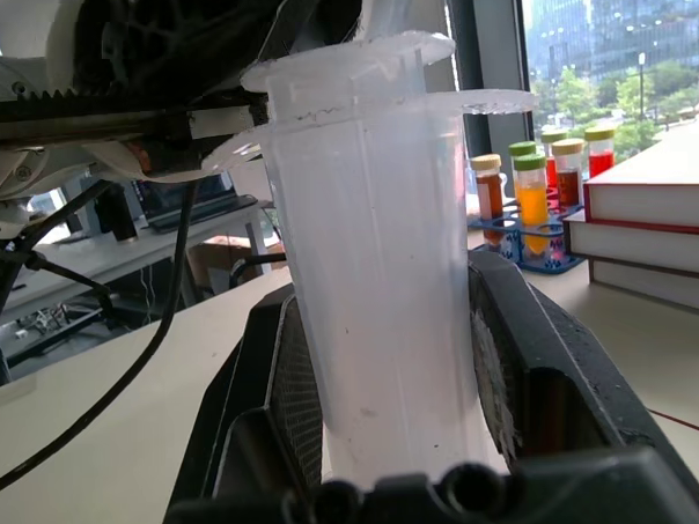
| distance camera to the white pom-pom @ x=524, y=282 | not in frame |
